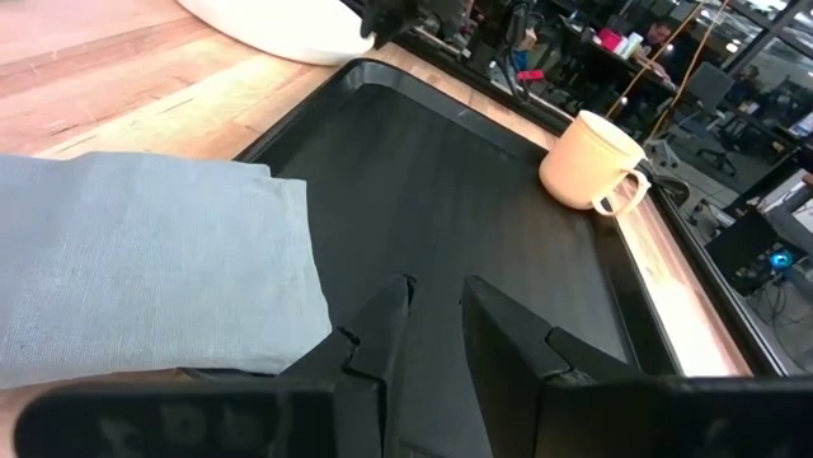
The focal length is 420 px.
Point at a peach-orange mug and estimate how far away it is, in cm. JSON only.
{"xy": [593, 157], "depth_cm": 43.9}
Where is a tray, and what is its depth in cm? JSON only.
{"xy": [433, 209], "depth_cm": 35.2}
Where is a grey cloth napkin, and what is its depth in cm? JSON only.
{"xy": [159, 279], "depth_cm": 18.2}
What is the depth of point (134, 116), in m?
0.277
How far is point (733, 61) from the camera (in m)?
3.267
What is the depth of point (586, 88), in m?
3.520
